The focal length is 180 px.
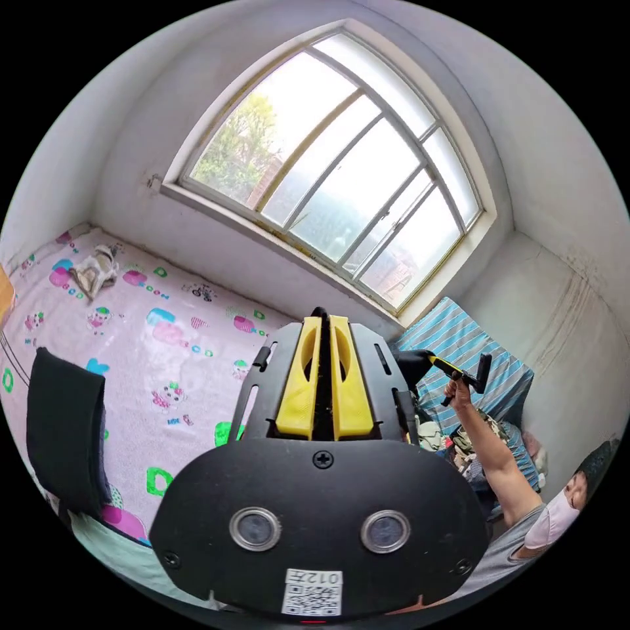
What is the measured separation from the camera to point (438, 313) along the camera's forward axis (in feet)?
5.902

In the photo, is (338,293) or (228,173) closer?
(228,173)

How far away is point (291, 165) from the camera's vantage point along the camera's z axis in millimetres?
1011

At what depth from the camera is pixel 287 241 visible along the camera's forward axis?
1.312 metres

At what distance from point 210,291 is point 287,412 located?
1248mm

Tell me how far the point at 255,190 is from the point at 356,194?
78.0 cm

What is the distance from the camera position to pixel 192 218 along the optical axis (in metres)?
0.853

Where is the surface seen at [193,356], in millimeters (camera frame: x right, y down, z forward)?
(-539, 156, 695)

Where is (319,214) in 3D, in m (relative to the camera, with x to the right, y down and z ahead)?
(0.019, -0.825, 1.315)

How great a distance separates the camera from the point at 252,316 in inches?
47.29

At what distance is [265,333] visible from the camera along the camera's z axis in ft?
3.811

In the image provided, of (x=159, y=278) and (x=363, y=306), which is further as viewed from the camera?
(x=363, y=306)

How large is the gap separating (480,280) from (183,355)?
10.837 ft

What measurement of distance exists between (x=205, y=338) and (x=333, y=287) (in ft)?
3.277

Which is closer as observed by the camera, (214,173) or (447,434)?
(214,173)

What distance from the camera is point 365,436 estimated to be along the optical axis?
0.061 meters

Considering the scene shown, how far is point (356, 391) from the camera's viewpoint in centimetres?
7.5

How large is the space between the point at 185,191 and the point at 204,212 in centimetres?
23.7

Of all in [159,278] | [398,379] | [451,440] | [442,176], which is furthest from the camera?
[442,176]

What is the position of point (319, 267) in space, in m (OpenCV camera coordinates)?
(0.019, -0.402, 1.385)

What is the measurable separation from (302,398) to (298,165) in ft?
4.862

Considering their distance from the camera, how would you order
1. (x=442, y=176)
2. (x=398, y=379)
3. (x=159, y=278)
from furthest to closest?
(x=442, y=176) → (x=159, y=278) → (x=398, y=379)

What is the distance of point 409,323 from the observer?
2.091 metres
